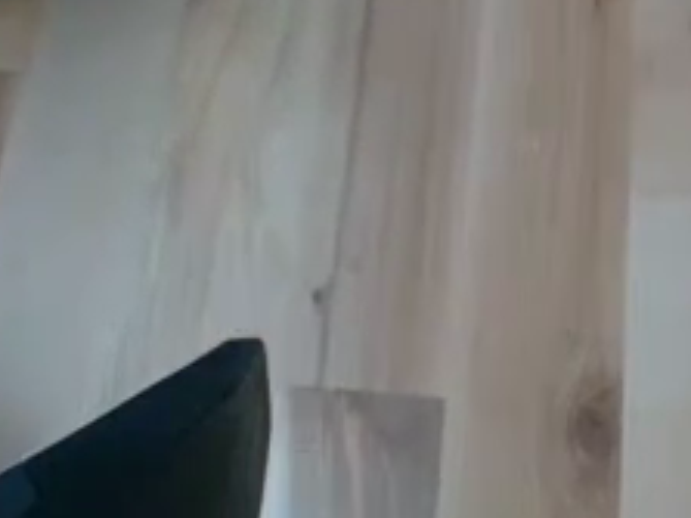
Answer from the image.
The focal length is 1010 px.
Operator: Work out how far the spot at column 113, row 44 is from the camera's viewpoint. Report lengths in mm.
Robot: approximately 300 mm
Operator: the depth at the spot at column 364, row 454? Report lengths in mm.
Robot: approximately 252 mm
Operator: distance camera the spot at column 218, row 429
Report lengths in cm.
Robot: approximately 8.9 cm
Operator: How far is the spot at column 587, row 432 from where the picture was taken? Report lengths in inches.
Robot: approximately 9.7 in
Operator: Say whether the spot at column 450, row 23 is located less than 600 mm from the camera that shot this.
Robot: yes
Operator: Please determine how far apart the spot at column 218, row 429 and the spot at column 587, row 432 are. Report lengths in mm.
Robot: approximately 175 mm
